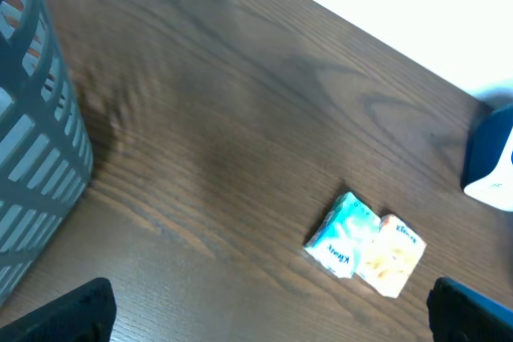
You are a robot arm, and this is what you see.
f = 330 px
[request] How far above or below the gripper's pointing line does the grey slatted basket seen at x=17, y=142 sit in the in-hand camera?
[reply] 1 cm up
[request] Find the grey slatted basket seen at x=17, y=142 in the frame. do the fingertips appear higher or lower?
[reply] lower
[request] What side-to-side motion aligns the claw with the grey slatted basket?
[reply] 14 cm to the left
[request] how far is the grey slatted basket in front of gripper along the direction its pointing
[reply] 10 cm
